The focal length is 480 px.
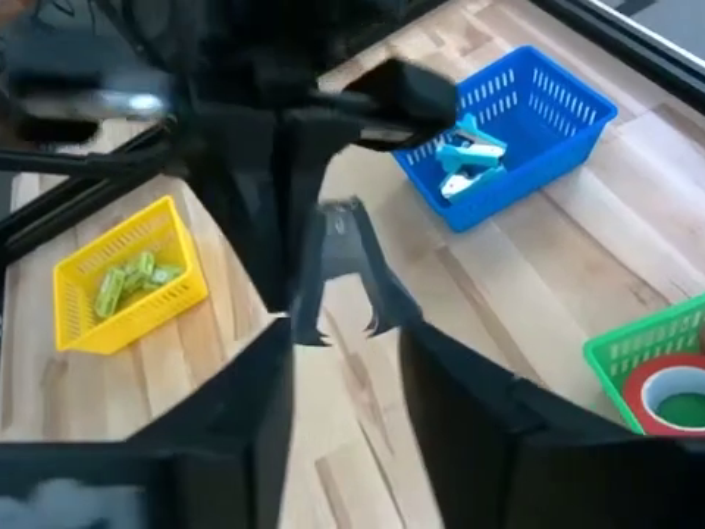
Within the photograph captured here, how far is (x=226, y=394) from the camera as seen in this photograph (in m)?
0.069

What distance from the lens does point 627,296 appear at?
1.179 ft

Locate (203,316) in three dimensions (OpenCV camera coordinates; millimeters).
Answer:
(-148, 51, 463)

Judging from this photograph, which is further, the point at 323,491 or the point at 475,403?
the point at 323,491

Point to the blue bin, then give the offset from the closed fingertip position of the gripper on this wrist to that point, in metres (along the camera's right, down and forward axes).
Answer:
(508, 130), offset (0.145, -0.145, 0.353)

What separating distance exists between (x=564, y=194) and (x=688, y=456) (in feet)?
1.343

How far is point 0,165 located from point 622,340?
0.616 metres

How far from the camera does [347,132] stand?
18.4 cm

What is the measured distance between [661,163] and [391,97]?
29.6 centimetres

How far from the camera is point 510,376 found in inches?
3.12

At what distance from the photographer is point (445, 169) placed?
0.448 metres

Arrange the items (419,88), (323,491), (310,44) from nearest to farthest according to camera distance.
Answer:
(310,44) → (419,88) → (323,491)

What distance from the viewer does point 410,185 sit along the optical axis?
0.467 meters

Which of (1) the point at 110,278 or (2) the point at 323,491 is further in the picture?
(1) the point at 110,278

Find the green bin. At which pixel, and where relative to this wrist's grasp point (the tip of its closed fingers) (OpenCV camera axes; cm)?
(685, 357), offset (19.5, 3.7, 18.9)

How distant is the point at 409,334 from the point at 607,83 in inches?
18.01

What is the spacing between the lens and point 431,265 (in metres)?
0.418

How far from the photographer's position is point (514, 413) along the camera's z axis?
6.7cm

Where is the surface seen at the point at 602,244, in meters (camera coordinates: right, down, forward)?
(0.192, -0.015, 0.384)
